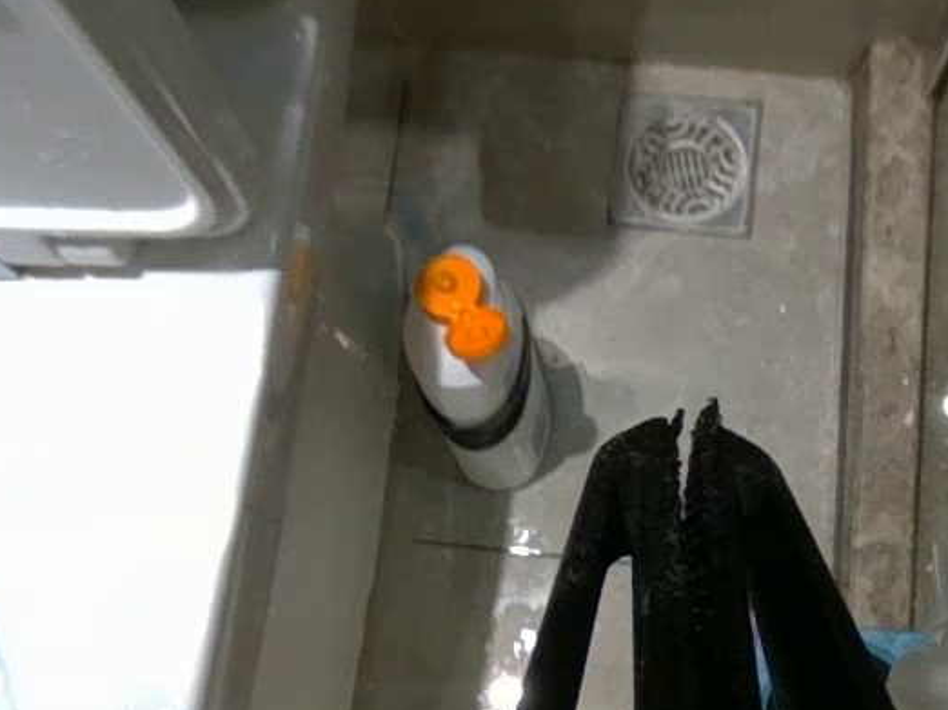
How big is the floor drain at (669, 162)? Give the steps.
Real span ≈ 9.5 cm
Edge pixels: (619, 158), (753, 170)
Span in the image = √((753 - 619)² + (170 - 158)²) = 135 px
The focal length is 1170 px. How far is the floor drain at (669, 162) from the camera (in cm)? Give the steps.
Depth = focal length · real span / span in the image = 1170 · 9.5 / 135 = 82.3 cm
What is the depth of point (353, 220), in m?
0.829
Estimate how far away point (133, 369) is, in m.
0.389
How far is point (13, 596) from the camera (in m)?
0.383
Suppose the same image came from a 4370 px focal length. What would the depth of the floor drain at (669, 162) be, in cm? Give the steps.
Depth = focal length · real span / span in the image = 4370 · 9.5 / 135 = 307.5 cm
